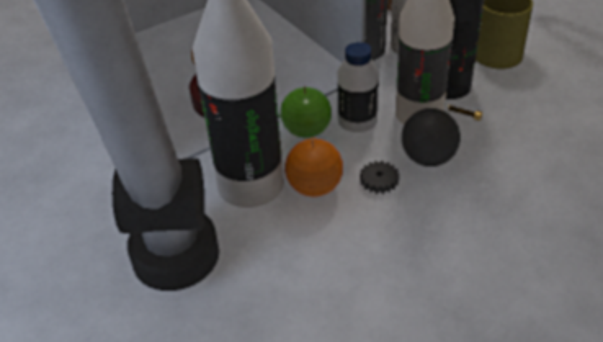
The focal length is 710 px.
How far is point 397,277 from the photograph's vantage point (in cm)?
70.1

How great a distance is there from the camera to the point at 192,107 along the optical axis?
90.4 centimetres

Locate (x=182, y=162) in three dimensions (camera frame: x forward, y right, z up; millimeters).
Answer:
(652, -109, 8)

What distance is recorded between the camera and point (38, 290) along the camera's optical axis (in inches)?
28.02

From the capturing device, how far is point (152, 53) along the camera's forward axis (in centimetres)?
99.7

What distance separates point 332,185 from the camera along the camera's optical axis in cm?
76.0

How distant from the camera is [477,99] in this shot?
898mm

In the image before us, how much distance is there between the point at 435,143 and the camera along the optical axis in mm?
766

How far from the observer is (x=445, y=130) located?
76.7 cm

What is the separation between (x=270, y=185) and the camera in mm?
769

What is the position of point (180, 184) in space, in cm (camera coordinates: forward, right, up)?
(63.7, -10.8, -1.1)

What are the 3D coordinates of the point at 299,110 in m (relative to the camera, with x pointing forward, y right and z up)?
(0.819, -0.002, 0.070)
